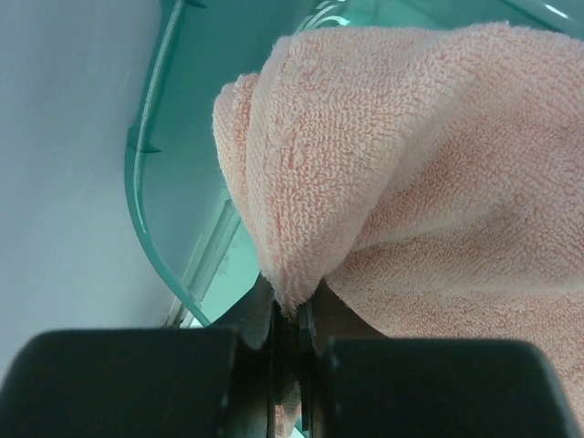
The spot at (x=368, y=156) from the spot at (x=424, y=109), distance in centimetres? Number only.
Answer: 2.1
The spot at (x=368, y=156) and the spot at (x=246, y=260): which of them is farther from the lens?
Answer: spot at (x=246, y=260)
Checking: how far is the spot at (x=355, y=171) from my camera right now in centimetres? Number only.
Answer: 10.0
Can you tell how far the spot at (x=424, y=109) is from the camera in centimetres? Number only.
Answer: 10.1
